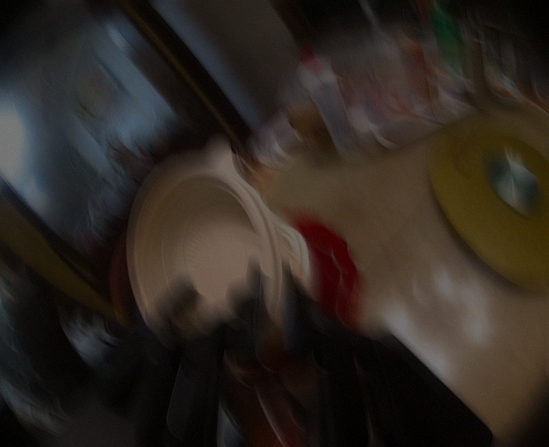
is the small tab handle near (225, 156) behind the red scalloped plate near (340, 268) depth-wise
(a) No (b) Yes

a

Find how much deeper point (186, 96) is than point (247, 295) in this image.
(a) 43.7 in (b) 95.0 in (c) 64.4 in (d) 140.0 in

a

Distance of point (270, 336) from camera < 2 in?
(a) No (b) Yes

a

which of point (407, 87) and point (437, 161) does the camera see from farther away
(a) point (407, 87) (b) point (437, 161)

a

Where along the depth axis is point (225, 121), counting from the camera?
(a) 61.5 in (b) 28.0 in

a

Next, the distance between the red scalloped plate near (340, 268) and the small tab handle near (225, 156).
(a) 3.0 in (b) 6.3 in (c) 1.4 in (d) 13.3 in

b

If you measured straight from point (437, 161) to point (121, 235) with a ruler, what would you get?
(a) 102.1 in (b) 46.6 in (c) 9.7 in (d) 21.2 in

b

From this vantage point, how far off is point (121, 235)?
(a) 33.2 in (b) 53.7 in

a

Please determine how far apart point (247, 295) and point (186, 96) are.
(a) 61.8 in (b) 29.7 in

a

